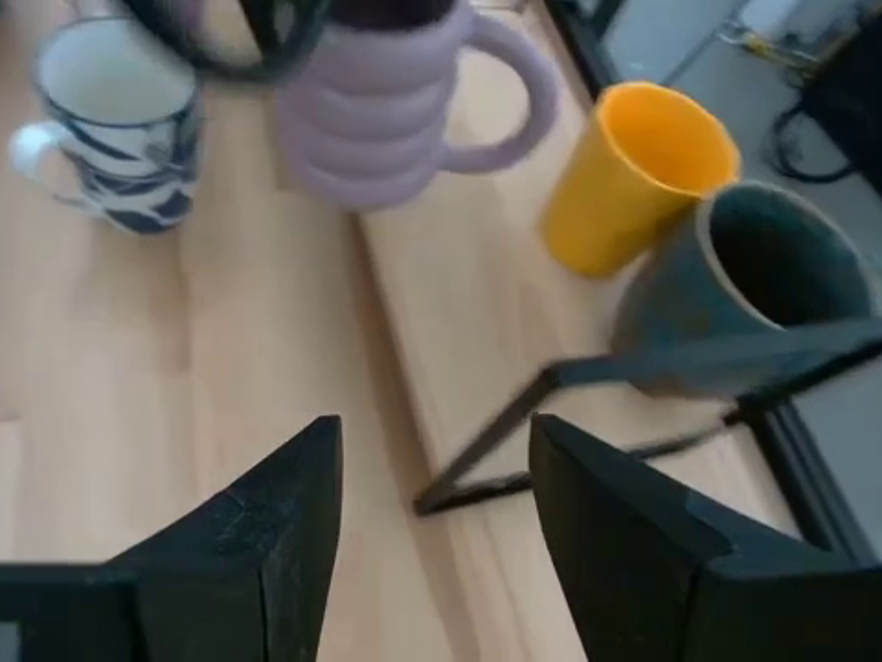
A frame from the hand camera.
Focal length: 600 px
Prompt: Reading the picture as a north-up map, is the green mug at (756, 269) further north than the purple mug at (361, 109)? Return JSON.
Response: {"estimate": "no"}

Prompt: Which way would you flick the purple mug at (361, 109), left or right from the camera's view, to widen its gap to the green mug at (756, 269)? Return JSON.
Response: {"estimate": "left"}

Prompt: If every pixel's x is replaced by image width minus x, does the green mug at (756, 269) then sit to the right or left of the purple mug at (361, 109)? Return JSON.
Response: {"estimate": "left"}

